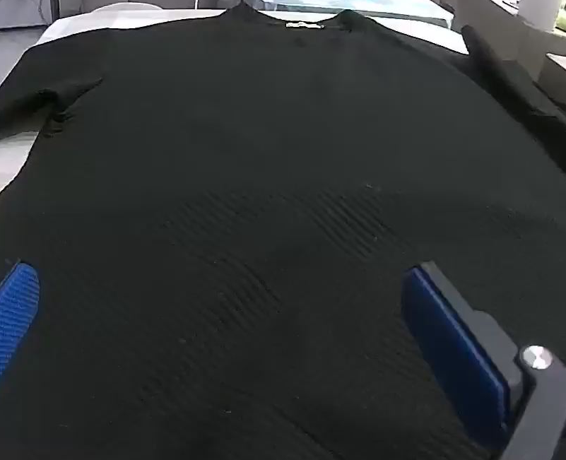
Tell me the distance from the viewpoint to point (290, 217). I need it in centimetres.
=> Looks like 35.7cm.
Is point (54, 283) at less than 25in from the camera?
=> yes
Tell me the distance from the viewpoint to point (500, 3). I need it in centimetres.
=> That's 94.5cm.
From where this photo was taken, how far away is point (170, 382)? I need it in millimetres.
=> Approximately 244mm.
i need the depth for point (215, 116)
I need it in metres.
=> It's about 0.450m away.
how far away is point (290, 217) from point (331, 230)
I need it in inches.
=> It's about 1.4in.
